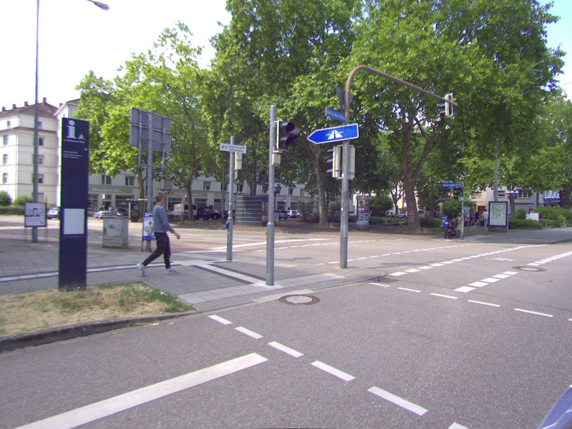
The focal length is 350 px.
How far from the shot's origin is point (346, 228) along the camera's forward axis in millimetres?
29042

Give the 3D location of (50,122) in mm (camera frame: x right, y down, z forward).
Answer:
(-39489, -14947, 60694)

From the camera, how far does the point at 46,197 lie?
60265mm

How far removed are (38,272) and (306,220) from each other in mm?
32485

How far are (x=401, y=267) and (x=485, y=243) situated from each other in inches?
411

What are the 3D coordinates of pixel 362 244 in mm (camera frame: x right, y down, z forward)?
(3413, 1291, 15691)

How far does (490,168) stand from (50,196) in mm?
74076

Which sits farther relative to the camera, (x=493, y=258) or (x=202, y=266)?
(x=493, y=258)

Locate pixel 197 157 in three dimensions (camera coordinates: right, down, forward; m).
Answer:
(-9.85, -6.08, 39.83)

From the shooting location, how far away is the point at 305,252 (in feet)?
42.1

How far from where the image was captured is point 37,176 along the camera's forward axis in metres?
59.6

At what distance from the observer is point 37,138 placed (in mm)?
59522

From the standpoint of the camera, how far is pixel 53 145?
60.7m

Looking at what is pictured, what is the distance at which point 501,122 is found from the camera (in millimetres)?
23358

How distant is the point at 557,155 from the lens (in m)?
49.0

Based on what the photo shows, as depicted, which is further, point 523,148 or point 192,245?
point 523,148

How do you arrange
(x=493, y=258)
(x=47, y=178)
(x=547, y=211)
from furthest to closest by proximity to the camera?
(x=47, y=178) > (x=547, y=211) > (x=493, y=258)

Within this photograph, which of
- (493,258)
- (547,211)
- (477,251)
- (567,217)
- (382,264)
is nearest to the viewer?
(382,264)

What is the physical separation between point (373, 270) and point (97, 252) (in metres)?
7.99

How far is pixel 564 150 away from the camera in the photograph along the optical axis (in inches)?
1909

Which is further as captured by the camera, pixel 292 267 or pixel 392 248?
pixel 392 248

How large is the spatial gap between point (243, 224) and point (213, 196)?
129ft

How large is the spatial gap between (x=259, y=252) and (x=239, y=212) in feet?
66.5
